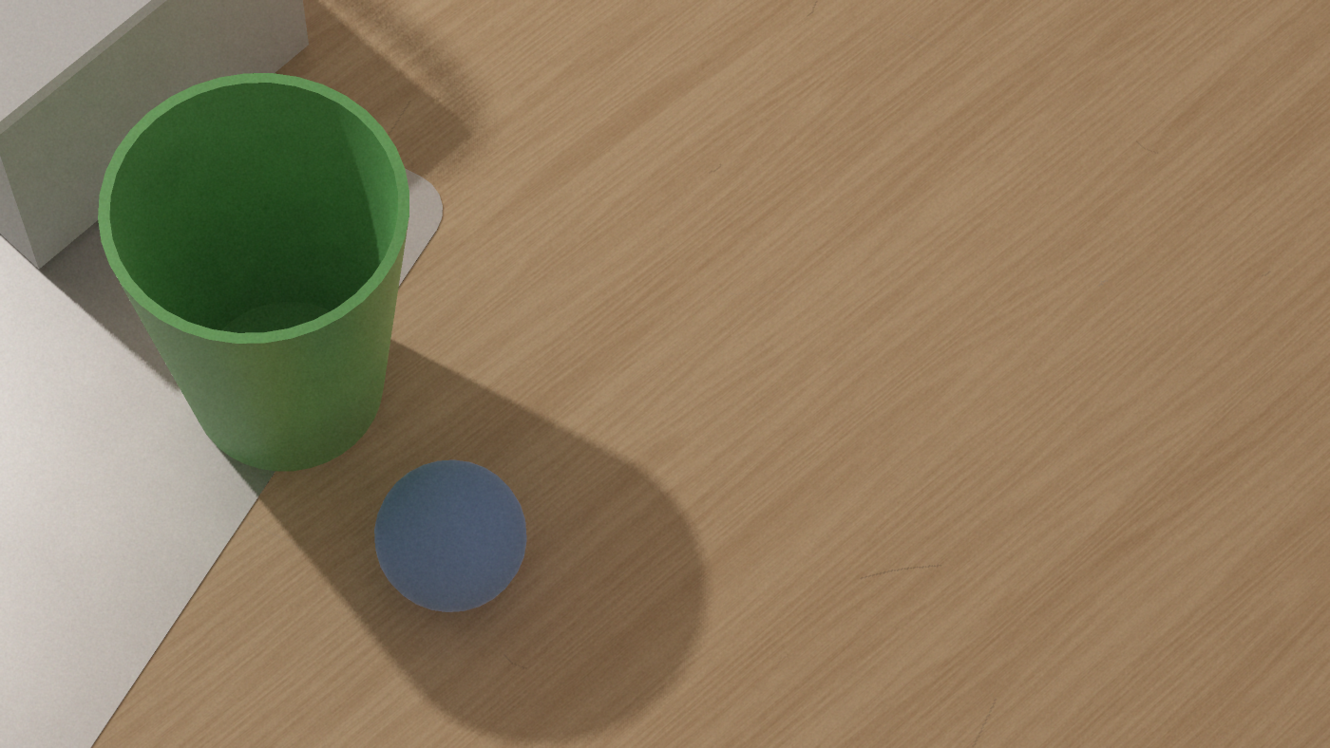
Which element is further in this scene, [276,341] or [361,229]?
[361,229]

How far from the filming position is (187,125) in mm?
751

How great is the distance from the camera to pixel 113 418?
820 millimetres

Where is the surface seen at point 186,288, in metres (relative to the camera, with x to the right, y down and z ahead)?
(-0.137, -0.025, 0.798)

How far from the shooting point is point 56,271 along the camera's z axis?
0.840 m

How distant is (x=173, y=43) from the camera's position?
0.810m

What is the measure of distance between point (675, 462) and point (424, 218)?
11.1 centimetres

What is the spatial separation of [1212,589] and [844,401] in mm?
121

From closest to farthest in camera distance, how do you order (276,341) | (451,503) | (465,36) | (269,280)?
(276,341) < (451,503) < (269,280) < (465,36)

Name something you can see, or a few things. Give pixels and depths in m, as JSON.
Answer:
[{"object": "cup", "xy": [260, 254], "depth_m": 0.812}]

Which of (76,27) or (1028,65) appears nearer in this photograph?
(76,27)

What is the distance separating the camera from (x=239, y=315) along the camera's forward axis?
2.728 feet

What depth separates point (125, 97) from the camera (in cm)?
80.9

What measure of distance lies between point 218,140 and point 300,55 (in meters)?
0.121

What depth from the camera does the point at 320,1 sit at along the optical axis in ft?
2.908

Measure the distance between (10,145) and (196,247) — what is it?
58 mm

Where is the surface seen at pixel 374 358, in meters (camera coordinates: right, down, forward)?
(-0.080, -0.004, 0.770)

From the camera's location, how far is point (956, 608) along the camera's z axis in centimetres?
80.5
